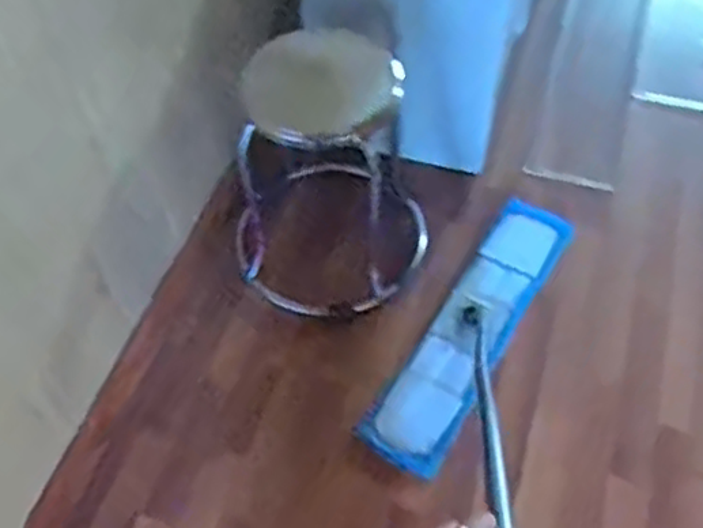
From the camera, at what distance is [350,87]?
1.471 meters

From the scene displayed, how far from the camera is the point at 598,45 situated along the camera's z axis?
6.288 feet

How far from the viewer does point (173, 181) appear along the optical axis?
1.520 metres

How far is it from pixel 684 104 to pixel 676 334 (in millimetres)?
545

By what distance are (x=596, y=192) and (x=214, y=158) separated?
2.540 ft

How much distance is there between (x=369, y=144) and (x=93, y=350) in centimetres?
56.2

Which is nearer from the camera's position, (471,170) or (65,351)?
(65,351)

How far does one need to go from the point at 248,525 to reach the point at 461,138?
803mm

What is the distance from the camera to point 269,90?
4.700 ft

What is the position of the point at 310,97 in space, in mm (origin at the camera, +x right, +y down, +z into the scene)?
(-72, -292, 1463)

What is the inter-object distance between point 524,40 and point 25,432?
135.9 cm

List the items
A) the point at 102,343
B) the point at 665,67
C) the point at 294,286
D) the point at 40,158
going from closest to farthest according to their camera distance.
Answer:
the point at 40,158 < the point at 102,343 < the point at 294,286 < the point at 665,67

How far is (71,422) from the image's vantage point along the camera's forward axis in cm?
128.2

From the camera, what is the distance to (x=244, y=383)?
149.4cm

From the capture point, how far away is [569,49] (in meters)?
1.909

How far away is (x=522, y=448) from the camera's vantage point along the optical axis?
1.436 m

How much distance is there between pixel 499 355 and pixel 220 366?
19.50 inches

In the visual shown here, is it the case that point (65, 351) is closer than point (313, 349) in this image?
Yes

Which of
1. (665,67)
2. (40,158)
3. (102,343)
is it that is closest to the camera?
(40,158)

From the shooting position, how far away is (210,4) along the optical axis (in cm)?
150.1

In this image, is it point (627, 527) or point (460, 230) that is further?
point (460, 230)

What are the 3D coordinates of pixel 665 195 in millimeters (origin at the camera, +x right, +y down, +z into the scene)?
(619, -135, 1660)

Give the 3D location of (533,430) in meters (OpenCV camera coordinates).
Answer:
(0.317, 0.290, 1.460)
